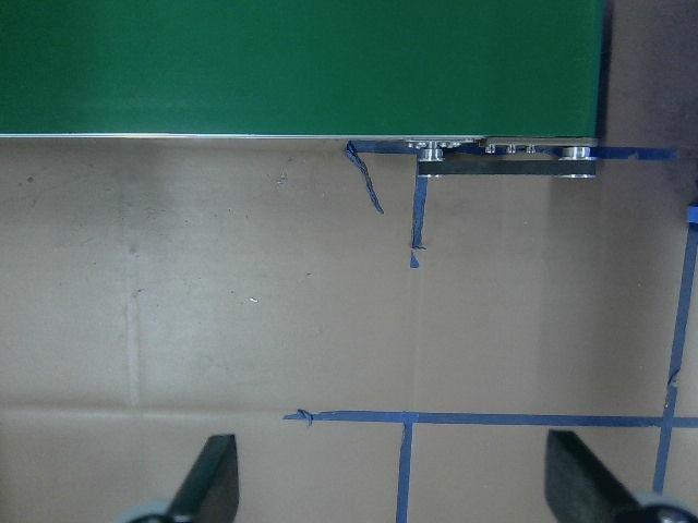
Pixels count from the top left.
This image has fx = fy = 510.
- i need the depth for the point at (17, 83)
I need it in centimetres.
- 34.9 cm
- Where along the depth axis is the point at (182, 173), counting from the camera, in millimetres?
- 426 mm
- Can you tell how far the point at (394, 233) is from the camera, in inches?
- 17.1 in
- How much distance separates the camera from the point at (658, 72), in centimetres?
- 41.5 cm
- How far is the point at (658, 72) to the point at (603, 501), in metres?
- 0.418 m
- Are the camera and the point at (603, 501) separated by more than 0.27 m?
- no
